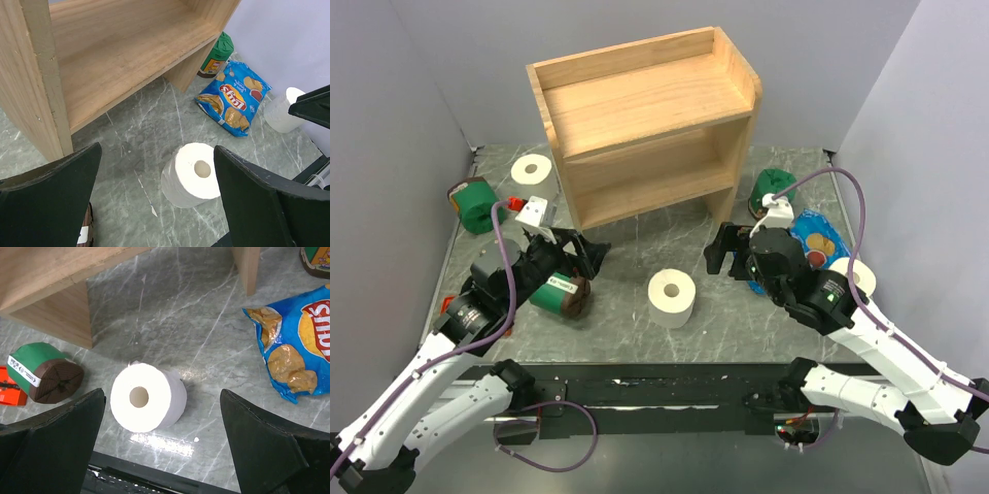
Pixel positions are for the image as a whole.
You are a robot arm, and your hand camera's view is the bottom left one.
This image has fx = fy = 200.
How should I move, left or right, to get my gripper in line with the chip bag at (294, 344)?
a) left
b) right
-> b)
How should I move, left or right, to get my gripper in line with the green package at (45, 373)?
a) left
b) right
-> a)
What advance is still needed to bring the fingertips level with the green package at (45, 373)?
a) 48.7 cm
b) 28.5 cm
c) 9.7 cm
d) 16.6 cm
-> d)
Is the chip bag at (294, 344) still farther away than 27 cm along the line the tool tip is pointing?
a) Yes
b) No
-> b)
